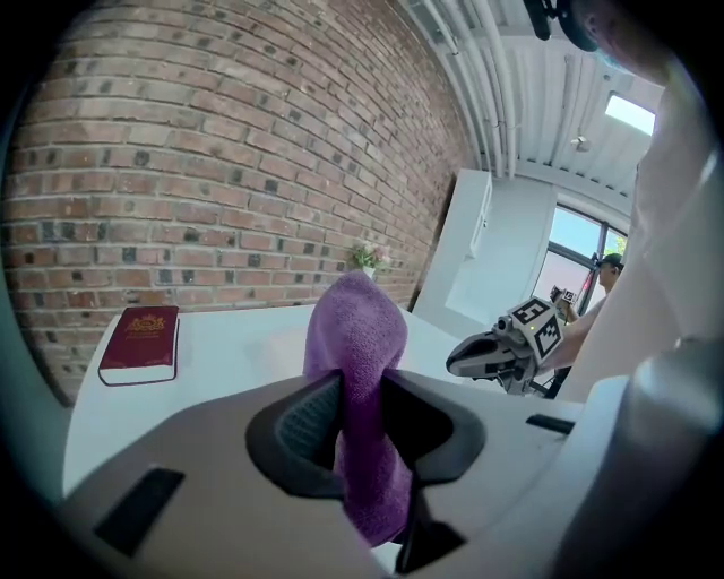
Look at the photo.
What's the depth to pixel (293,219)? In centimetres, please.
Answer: That's 54.5 cm.
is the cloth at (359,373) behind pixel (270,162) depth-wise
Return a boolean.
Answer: false
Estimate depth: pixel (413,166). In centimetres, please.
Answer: It's about 88.1 cm away.
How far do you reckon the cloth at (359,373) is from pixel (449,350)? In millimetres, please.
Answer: ~723 mm
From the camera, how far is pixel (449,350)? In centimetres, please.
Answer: Maybe 66.5 cm.
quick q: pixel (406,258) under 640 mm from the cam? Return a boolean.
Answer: false
